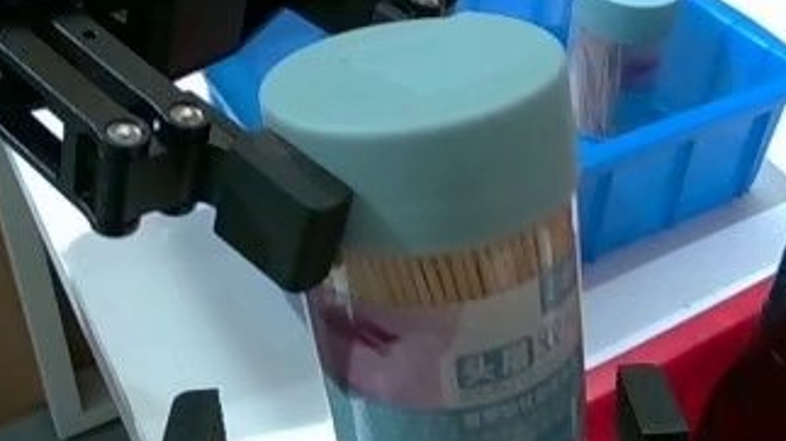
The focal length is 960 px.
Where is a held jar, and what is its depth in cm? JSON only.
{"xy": [446, 278], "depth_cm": 13.9}
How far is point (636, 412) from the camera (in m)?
0.164
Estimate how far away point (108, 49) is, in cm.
14.7
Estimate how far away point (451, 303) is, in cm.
14.1
